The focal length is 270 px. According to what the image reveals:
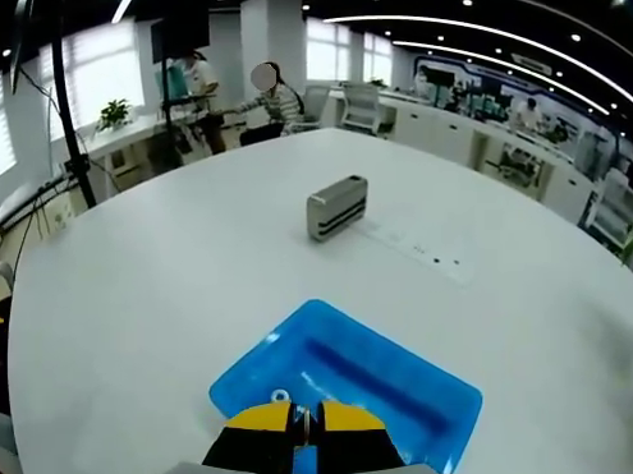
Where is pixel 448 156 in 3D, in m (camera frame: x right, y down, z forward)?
(1.202, -0.766, 2.201)

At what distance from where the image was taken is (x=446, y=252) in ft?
1.229

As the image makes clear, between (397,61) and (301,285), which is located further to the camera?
(397,61)

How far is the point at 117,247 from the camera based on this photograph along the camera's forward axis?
0.366 meters

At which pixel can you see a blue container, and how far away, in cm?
(377, 372), 20.2 cm

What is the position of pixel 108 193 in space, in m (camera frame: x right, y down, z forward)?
(-1.493, -0.371, 1.520)

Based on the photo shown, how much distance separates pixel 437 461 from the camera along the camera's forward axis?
125mm

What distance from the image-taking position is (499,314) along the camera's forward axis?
0.897 ft

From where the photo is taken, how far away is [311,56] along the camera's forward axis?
15.350 feet

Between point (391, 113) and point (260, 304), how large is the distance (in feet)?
9.428

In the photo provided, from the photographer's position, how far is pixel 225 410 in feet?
0.462

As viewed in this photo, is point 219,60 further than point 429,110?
Yes

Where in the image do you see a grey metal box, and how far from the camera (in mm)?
[338, 208], 372 mm

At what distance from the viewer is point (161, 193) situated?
1.742ft

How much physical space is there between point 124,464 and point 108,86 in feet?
14.584

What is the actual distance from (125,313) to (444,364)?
360 mm

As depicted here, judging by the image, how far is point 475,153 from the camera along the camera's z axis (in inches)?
87.08

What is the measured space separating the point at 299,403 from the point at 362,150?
735mm
